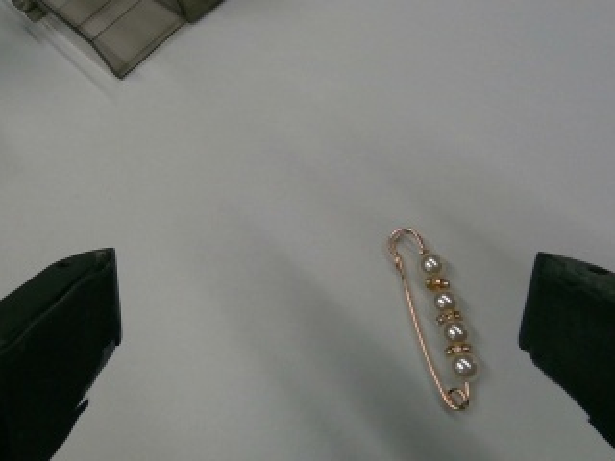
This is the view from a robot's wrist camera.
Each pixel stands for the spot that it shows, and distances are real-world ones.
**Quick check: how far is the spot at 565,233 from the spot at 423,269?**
5.9 centimetres.

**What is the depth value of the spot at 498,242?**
18.0 centimetres.

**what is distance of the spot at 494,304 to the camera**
16.9 centimetres.

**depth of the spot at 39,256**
21.5 centimetres.

